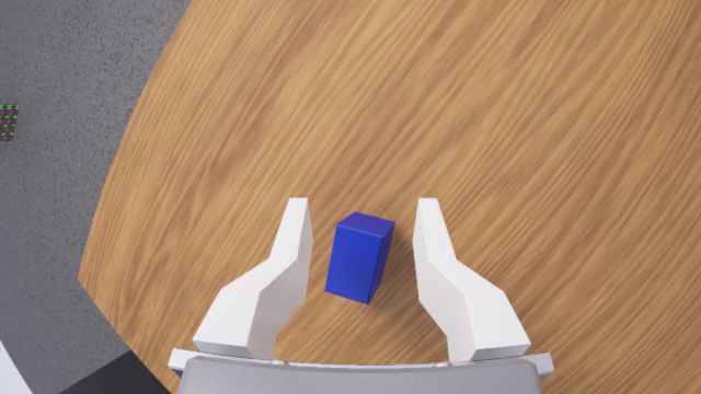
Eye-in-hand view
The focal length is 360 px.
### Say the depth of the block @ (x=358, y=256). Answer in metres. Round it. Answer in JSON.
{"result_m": 0.14}

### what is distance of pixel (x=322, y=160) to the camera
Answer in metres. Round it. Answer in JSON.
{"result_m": 0.17}

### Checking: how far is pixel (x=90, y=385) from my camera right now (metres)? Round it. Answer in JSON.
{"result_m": 0.40}

